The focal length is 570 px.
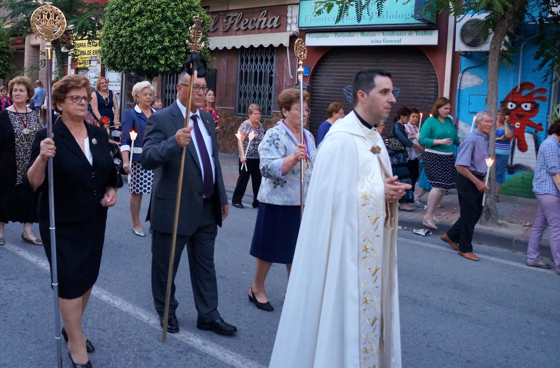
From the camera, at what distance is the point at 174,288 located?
437 centimetres

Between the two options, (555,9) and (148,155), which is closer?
(148,155)

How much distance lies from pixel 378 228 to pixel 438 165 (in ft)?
19.2

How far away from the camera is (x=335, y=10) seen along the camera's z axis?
1368 centimetres

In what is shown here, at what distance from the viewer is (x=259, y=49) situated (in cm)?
1573

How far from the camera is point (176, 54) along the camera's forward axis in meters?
13.6

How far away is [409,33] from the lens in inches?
484

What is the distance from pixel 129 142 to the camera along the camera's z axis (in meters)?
7.13

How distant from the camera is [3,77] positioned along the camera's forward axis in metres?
20.0

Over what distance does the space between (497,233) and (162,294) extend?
531cm

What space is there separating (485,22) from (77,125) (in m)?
7.04

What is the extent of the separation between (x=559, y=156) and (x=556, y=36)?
4.15m

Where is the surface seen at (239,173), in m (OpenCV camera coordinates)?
(-0.73, -0.19, 10.26)

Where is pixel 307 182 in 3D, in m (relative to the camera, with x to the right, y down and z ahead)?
(0.23, -0.01, 4.63)

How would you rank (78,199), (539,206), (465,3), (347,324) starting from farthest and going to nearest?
(465,3) > (539,206) > (78,199) > (347,324)

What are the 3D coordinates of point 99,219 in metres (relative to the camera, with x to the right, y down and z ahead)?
(-1.16, 0.23, 3.67)

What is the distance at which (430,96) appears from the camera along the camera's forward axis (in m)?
12.5

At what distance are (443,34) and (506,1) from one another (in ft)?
14.9

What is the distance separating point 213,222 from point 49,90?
158 centimetres

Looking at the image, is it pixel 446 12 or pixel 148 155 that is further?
pixel 446 12

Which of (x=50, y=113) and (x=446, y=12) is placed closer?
(x=50, y=113)

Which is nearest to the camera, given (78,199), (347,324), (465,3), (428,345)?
(347,324)

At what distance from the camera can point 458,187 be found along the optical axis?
6914 millimetres
